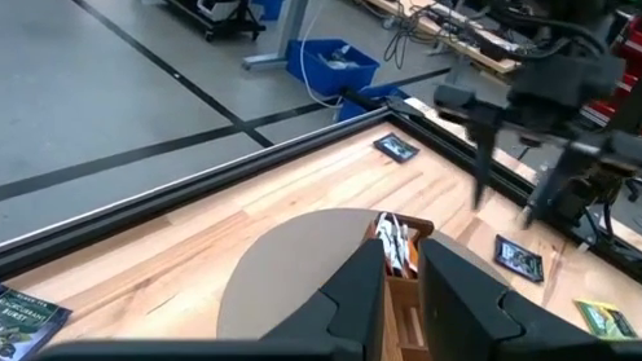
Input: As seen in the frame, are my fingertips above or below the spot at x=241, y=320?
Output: Above
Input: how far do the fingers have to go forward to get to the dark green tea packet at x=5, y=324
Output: 0.157 m
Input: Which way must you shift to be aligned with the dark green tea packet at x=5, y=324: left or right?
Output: Left
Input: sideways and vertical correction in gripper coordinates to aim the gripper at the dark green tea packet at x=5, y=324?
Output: Left: 0.277 m, then down: 0.145 m
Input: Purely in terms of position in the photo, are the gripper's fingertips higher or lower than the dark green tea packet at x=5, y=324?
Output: Higher
